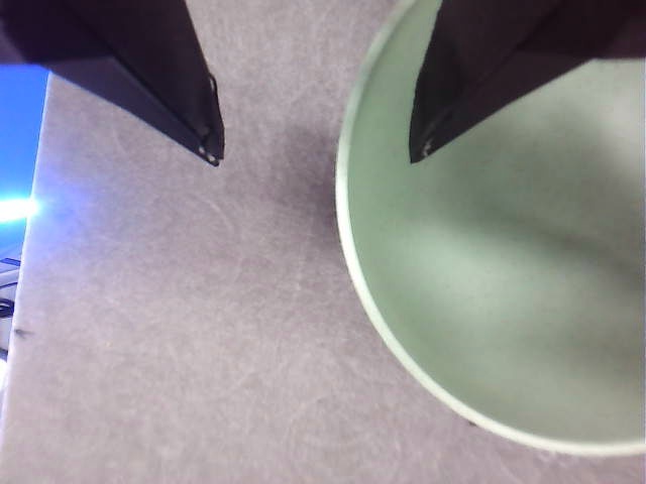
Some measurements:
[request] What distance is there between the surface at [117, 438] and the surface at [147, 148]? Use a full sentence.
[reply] The distance from the surface at [117, 438] to the surface at [147, 148] is 16.3 centimeters.
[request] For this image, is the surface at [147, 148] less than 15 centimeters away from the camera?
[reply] no
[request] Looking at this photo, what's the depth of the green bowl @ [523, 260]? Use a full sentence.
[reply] Along the camera's viewing axis, the green bowl @ [523, 260] is 20.4 centimeters out.
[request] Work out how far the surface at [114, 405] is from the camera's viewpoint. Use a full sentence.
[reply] Relative to the camera, the surface at [114, 405] sits at a depth of 25.7 centimeters.
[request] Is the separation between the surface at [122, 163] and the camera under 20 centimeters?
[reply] no
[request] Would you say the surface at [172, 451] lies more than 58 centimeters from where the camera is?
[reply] no
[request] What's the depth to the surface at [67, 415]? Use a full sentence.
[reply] Looking through the camera, the surface at [67, 415] is about 25.8 centimeters away.
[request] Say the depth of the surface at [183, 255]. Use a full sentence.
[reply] Measured from the camera, the surface at [183, 255] is 24.8 centimeters away.
